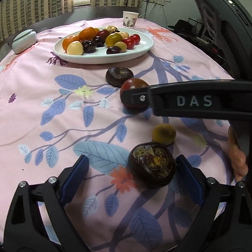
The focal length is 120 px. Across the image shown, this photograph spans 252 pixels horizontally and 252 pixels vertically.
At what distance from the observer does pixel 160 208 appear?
86mm

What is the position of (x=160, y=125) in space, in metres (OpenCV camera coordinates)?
(0.037, 0.000, 0.124)

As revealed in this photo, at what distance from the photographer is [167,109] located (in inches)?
2.47

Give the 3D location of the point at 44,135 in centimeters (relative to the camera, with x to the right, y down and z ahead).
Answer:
(-10.5, 1.3, 12.6)

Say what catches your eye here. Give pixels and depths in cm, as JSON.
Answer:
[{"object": "cloth", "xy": [34, 116], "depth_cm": 13.9}]

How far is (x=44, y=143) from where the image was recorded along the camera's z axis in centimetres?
12.0

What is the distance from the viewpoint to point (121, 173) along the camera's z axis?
0.372 feet

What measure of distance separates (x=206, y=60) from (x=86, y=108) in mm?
377

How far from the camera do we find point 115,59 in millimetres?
188

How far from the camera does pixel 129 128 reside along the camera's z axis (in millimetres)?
142

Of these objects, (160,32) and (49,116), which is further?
(160,32)

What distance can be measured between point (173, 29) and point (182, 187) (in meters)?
1.61

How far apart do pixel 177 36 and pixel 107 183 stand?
57.3 cm

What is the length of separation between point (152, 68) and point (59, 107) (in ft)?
0.62

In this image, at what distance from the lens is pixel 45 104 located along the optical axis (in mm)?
151

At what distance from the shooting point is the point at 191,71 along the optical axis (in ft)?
0.77

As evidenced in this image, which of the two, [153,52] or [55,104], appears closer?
[55,104]

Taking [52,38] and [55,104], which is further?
[52,38]
